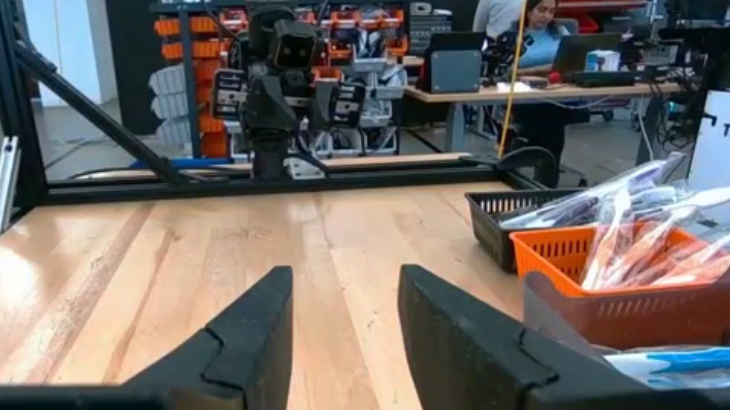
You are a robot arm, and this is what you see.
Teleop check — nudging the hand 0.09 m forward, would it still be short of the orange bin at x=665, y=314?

Yep.

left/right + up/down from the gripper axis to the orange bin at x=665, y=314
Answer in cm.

Right: 26.1 cm, then down: 14.9 cm.

